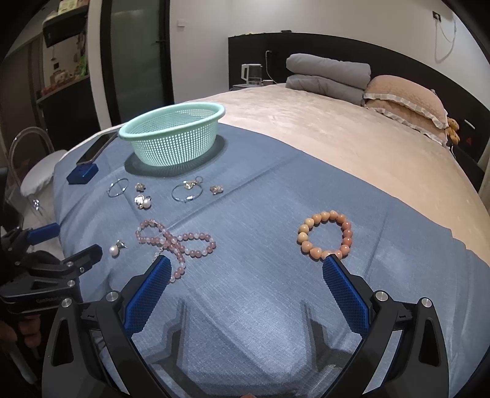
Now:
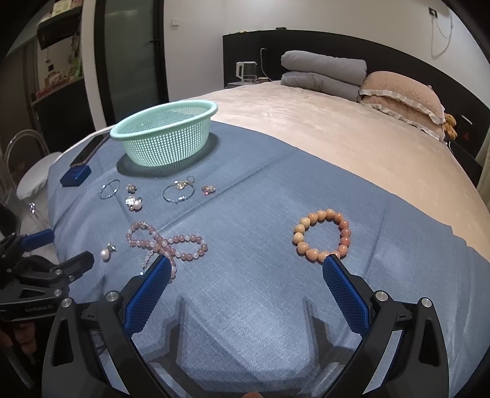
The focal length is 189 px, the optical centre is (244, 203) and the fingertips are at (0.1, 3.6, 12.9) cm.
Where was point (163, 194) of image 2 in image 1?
[172, 193]
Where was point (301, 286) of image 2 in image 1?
[305, 283]
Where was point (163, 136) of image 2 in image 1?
[172, 137]
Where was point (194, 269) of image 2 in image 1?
[203, 266]
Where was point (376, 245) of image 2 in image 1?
[377, 246]
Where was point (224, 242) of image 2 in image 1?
[233, 241]
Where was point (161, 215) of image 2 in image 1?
[171, 214]
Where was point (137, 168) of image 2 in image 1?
[145, 168]
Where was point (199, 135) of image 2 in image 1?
[207, 136]
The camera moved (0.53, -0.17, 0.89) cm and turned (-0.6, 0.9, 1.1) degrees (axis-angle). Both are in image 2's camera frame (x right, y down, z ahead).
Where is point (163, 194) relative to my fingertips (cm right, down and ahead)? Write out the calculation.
In image 1: (172, 193)
Lens distortion: small
Without the rotation = (172, 193) rotated by (0.6, -0.9, -1.1) degrees = (168, 192)
Parallax in x = 168 - 163 = 5 px, too small to triangulate
Depth: about 23.9 cm
Right of the camera: about -11.0 cm
Down from the camera: about -1.3 cm
From the fingertips = (right, down, depth) - fingertips = (-11.0, -1.3, 23.9) - (0.1, 3.6, 12.9) = (-11.1, -4.9, 11.0) cm
Between the fingers? no
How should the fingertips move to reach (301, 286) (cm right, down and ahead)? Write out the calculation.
In image 1: (305, 283)
Lens distortion: too large to triangulate
Depth: about 14.9 cm
Right of the camera: about 5.0 cm
Down from the camera: about 7.2 cm
From the fingertips = (right, down, depth) - fingertips = (5.0, 7.2, 14.9) - (0.1, 3.6, 12.9) = (4.9, 3.6, 2.0) cm
Between the fingers? no
